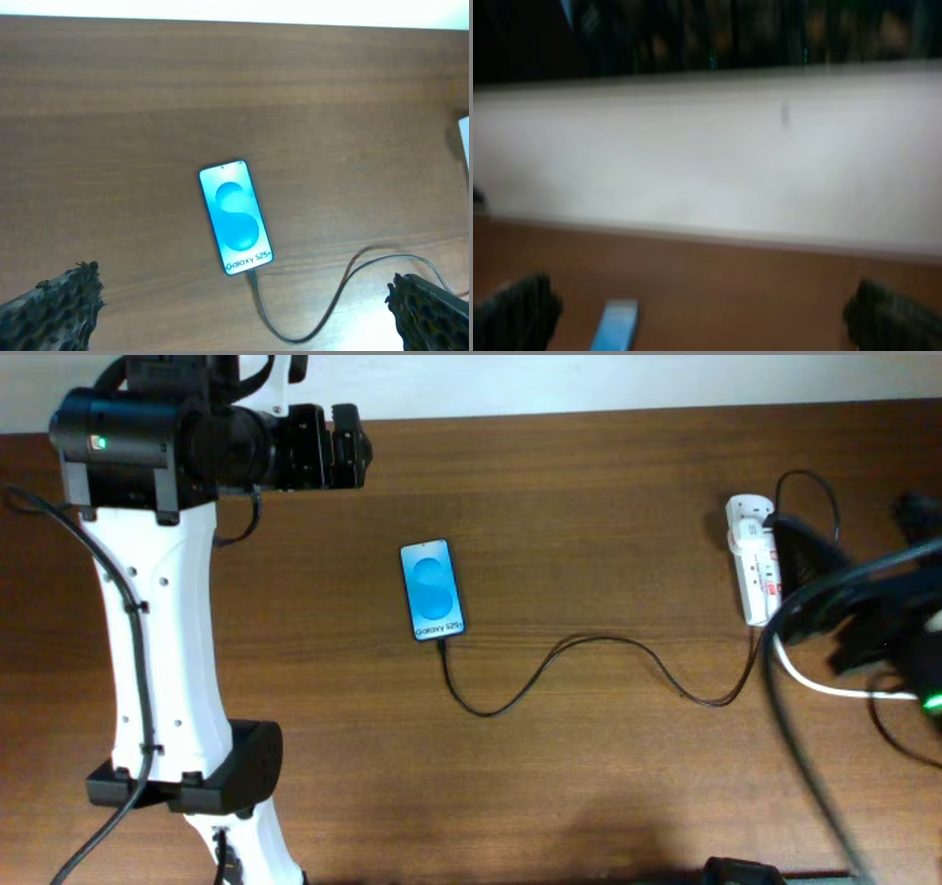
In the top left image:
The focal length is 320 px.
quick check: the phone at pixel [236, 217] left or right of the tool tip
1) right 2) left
2) left
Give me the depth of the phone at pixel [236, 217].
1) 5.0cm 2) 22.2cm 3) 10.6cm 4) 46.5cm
4) 46.5cm
